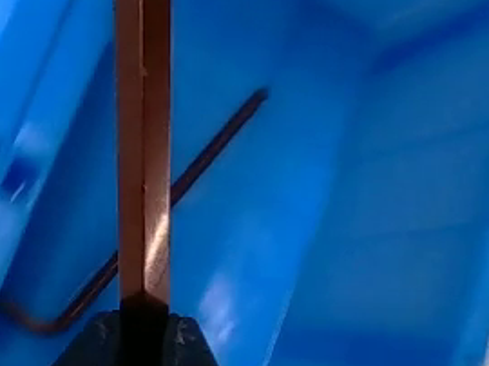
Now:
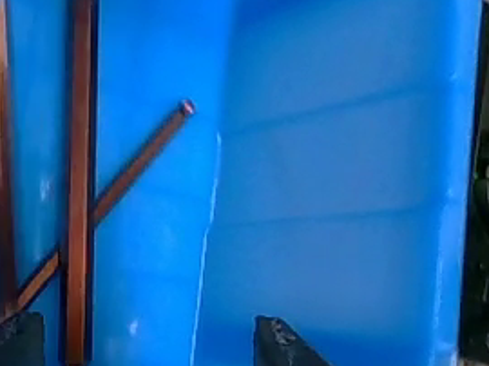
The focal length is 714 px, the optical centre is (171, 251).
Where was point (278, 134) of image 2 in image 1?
[378, 168]
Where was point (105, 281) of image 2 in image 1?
[203, 267]
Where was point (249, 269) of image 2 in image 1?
[330, 281]
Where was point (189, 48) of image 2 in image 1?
[319, 90]
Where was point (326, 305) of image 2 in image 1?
[384, 312]
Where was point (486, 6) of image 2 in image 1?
out of view
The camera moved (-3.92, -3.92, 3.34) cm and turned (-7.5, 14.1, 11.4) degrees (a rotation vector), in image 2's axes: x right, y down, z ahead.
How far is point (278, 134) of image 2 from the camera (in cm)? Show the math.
Match in image 1: (378, 168)
Lens distortion: small
Corrected for the turn = (378, 168) rotated by (7.5, -14.1, -11.4) degrees = (171, 54)
Parallax in x = 171 - 278 = -107 px
Pixels from centre = 171 - 171 = 0 px
Depth = (focal length * move right - pixels from centre * move ahead) / parallax = (714 * (-3.92) - 0 * 3.34) / (-107) = (-2798.88 - 0) / (-107) = -2798.88 / (-107) = 26.2 cm
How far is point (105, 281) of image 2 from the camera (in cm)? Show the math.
Match in image 1: (203, 267)
Lens distortion: small
Corrected for the turn = (203, 267) rotated by (7.5, -14.1, -11.4) degrees = (19, 184)
Parallax in y = 184 - 281 = -97 px
Pixels from centre = 184 - 251 = -67 px
Depth = (focal length * move down - pixels from centre * move ahead) / parallax = (714 * (-3.92) - (-67) * 3.34) / (-97) = (-2798.88 - (-223.78)) / (-97) = -2575.1 / (-97) = 26.5 cm
